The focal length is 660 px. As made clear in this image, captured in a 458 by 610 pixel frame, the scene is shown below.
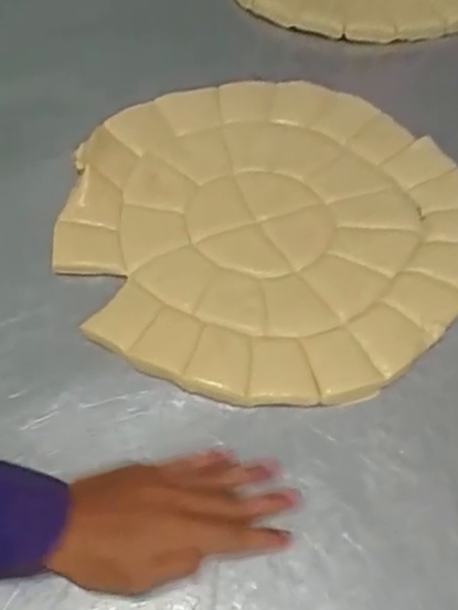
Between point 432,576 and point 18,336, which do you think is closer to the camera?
point 432,576

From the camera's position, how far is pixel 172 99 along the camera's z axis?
60.2 centimetres

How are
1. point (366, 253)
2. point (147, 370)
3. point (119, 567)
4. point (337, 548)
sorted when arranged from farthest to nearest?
point (366, 253) → point (147, 370) → point (337, 548) → point (119, 567)

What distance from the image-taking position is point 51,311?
1.618 ft

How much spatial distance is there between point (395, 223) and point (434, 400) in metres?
0.149

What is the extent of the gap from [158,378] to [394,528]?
0.186 meters

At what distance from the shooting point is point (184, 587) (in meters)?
0.377

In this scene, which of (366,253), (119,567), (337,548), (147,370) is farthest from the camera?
(366,253)

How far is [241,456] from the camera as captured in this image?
0.426m

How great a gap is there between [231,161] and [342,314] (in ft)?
0.559

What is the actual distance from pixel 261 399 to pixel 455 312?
156 mm

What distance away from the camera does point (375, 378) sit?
0.456 m

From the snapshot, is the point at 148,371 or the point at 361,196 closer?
the point at 148,371

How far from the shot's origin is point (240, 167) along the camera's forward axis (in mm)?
564

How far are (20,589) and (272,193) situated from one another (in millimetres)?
351

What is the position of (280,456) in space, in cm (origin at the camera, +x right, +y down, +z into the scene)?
(3.4, 10.0, 42.8)

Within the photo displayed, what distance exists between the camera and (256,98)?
0.604 meters

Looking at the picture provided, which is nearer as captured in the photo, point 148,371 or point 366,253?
point 148,371

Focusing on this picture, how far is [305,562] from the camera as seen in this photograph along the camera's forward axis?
0.389 metres

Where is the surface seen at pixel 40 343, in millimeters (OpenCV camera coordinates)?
(-139, 29, 478)

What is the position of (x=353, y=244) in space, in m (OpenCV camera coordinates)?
(0.093, -0.042, 0.520)

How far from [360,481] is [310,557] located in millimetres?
62

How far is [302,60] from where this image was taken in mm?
667
